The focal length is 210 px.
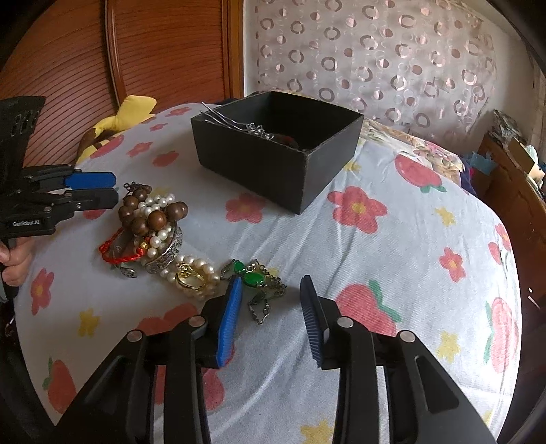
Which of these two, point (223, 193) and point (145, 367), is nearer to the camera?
point (145, 367)

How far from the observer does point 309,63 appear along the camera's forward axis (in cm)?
147.4

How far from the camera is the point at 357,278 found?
0.133m

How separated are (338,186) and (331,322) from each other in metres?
0.143

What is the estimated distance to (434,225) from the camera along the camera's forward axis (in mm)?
164

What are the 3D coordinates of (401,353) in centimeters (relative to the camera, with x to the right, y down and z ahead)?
(4.8, 4.5, 5.7)

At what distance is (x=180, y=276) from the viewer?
0.125 m

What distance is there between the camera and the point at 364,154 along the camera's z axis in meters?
0.236

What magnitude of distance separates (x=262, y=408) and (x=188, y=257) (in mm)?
108

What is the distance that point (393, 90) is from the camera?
129.7cm

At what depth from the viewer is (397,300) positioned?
0.395ft

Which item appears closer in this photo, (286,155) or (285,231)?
(286,155)

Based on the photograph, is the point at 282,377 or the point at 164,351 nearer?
the point at 164,351

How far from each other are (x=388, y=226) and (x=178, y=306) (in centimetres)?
17.3

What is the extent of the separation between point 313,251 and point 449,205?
0.193 m

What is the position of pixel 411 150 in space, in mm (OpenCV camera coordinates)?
(715, -410, 851)

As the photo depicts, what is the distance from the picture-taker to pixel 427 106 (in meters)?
1.212

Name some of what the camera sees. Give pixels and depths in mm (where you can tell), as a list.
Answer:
- black open box (276,150): 134 mm
- gold ring (189,273)
- green-stone necklace (254,278)
